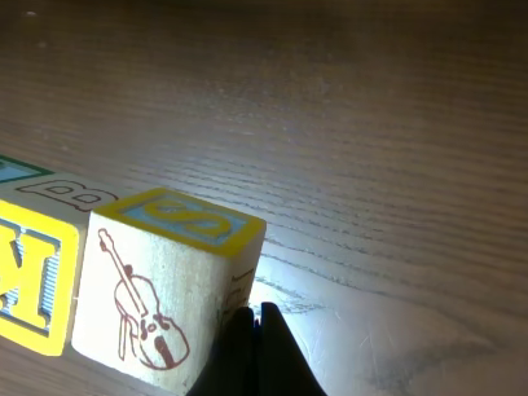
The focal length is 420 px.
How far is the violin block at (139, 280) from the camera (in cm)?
8.6
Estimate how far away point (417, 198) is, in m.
0.200
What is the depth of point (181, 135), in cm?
22.2
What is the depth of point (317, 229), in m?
0.215
